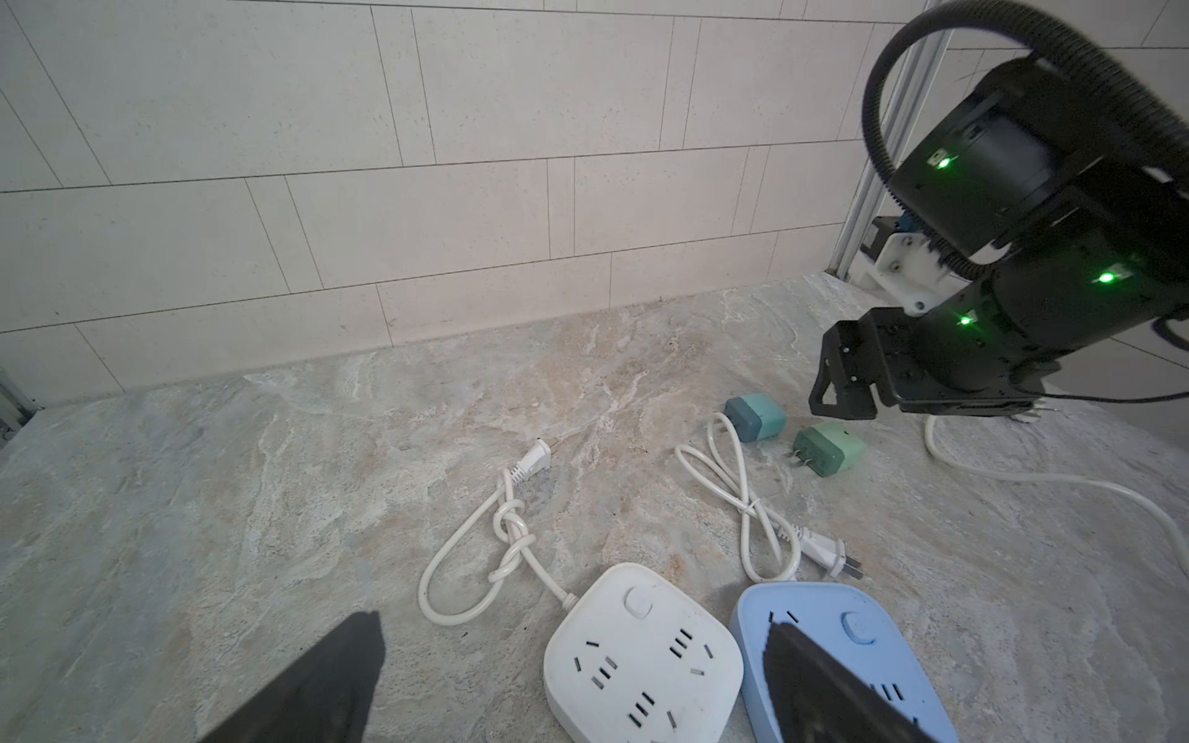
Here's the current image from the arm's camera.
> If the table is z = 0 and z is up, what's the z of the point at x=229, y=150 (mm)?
It's 216mm up.
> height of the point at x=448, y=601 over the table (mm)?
It's 0mm up.
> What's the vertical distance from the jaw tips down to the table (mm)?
I'd estimate 190mm.
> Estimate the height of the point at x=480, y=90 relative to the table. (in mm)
Its height is 260mm.
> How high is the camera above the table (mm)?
The camera is at 288mm.
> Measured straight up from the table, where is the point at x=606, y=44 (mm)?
It's 300mm up.
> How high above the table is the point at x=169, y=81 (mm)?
Its height is 270mm.
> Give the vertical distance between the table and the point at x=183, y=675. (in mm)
It's 0mm up.
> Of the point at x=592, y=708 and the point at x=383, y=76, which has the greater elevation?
The point at x=383, y=76 is higher.
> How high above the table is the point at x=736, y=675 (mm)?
It's 30mm up.
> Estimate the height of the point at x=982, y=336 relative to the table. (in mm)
Its height is 172mm.
